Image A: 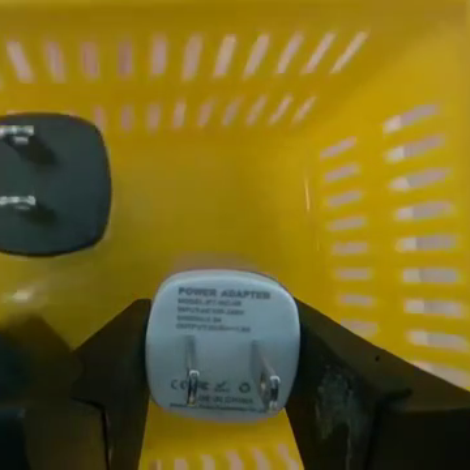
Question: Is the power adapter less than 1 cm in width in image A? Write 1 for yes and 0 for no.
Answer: 0

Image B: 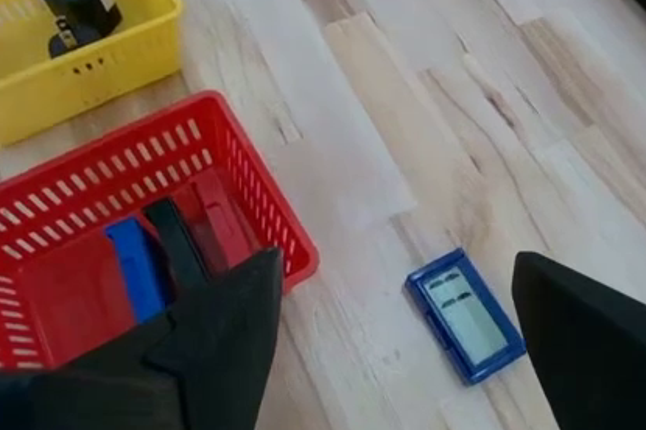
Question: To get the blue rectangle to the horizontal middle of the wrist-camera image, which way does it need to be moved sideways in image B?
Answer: left

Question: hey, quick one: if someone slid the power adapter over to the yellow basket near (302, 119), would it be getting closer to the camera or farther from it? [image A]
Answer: farther

